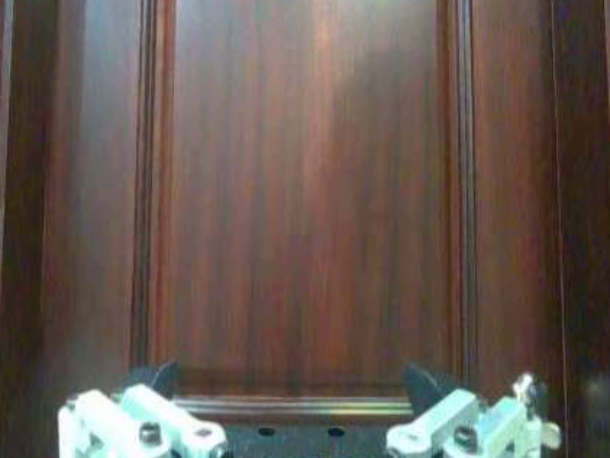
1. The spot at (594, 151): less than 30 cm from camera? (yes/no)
no
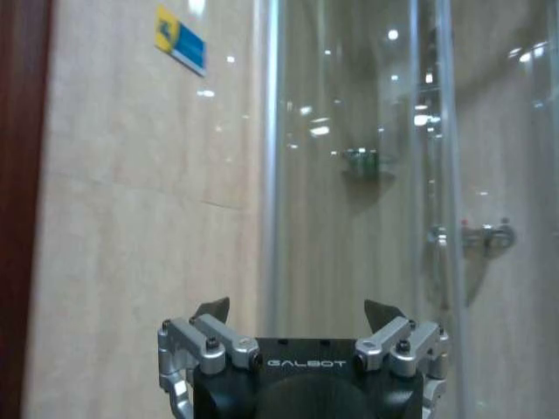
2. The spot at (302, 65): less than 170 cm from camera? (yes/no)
yes
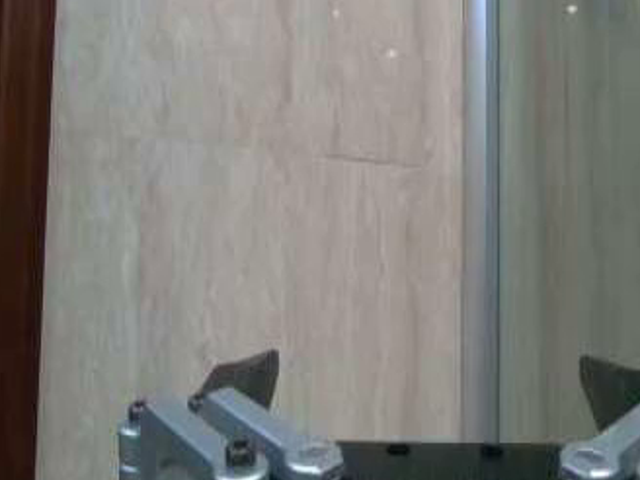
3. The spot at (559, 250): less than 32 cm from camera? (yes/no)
no
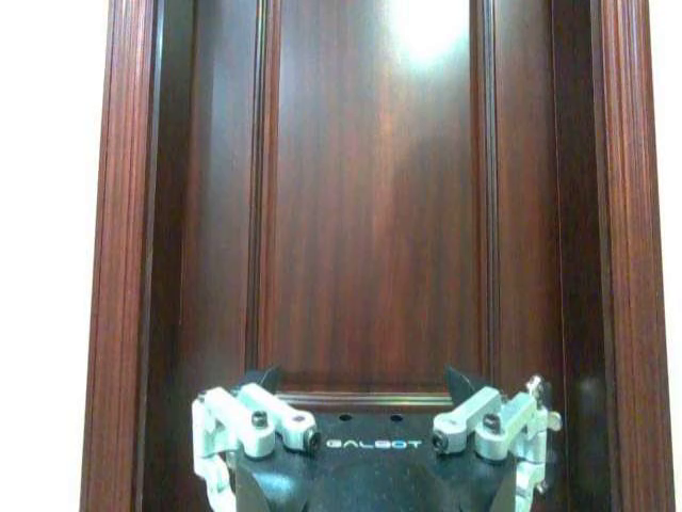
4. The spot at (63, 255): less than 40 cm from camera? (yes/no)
no
